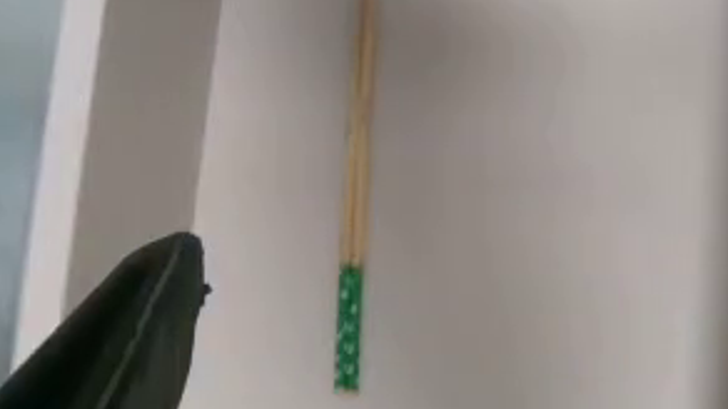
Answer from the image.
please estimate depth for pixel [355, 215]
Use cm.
47.4cm
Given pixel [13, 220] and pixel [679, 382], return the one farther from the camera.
pixel [13, 220]
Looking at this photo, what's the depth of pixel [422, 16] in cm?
46.9cm
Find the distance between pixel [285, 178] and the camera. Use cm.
48.0cm
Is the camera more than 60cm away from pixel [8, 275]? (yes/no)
yes
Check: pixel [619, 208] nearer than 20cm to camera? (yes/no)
no
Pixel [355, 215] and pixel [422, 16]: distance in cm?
11.8cm
